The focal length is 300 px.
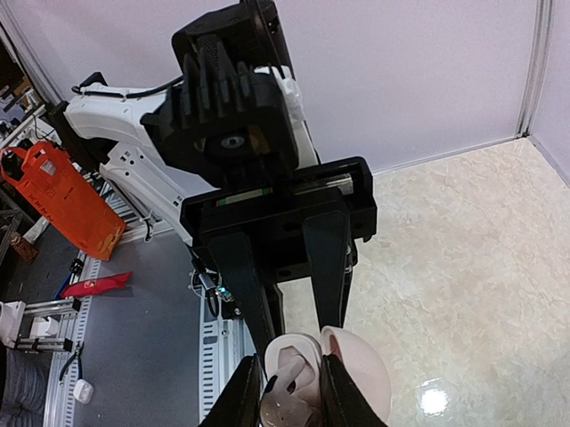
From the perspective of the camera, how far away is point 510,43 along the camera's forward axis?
0.455m

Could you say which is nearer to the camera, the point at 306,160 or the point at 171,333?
the point at 306,160

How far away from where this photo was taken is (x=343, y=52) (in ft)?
1.589

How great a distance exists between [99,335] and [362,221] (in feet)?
2.208

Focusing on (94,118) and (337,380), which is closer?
(337,380)

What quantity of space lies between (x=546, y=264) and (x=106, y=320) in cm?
91.1

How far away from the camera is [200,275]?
0.523 metres

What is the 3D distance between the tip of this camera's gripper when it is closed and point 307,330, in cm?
40.5

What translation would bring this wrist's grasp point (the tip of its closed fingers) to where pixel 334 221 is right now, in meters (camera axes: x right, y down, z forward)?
(0.020, -0.049, 0.038)

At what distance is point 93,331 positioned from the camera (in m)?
0.572

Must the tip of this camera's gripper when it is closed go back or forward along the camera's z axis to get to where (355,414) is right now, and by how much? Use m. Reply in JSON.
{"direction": "back", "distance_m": 0.035}

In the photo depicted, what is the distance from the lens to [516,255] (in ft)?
1.419

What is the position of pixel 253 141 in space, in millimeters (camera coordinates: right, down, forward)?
(-10, -21, 88)

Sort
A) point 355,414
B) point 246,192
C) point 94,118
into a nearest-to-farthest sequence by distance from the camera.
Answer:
point 355,414
point 246,192
point 94,118

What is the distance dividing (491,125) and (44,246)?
3.273 m

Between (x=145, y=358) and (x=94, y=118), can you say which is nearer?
(x=94, y=118)

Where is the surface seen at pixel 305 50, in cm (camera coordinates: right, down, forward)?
(3.4, -28.1, 47.5)

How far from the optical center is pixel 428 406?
0.340 m

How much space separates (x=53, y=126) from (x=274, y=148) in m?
0.386

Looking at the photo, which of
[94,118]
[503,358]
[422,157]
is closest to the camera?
[94,118]

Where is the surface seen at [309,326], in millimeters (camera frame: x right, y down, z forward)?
(38, 188, 474)

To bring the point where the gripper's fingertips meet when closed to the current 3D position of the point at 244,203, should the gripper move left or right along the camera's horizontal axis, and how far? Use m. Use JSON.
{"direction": "left", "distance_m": 0.021}

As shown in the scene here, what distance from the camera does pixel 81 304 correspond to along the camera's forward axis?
2.085ft

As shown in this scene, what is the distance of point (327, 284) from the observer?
0.123m

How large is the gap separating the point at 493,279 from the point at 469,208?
0.157 metres

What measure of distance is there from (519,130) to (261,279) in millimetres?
840

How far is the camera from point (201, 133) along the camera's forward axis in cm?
7.8
